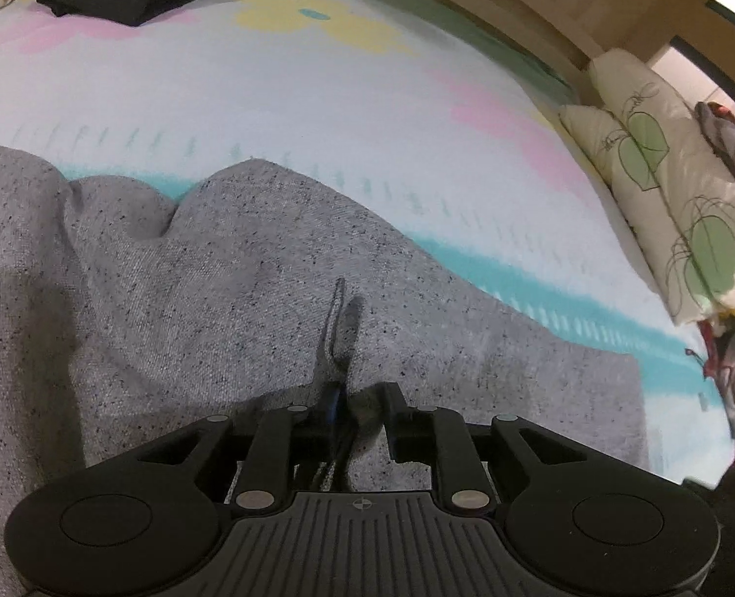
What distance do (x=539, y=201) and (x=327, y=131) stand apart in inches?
9.65

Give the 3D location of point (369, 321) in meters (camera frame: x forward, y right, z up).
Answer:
(0.157, 0.001, -0.010)

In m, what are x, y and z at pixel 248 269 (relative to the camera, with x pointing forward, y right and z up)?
(0.143, -0.048, 0.012)

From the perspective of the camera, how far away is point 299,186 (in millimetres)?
177

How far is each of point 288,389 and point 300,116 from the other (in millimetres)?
209

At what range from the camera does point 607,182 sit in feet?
1.886

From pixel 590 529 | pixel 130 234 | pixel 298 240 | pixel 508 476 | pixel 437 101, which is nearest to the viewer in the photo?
pixel 590 529

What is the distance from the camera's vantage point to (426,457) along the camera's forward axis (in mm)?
100

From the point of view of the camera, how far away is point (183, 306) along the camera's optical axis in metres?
0.125

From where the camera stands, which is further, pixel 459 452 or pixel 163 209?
pixel 163 209

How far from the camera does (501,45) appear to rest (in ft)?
2.748

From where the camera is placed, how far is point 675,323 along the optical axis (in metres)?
0.446

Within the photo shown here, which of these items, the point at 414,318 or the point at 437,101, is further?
the point at 437,101

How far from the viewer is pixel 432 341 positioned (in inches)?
6.45

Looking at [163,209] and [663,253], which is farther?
[663,253]

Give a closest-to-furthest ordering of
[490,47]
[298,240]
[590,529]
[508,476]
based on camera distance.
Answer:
[590,529]
[508,476]
[298,240]
[490,47]

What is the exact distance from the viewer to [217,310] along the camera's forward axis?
0.429 ft

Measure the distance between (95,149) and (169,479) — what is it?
0.206 m

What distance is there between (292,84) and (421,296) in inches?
8.94

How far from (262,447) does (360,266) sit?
0.105 meters

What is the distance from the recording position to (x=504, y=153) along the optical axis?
1.262 ft

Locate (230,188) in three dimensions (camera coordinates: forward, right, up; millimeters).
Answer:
(157, -63, 51)

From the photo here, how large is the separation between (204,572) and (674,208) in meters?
0.699
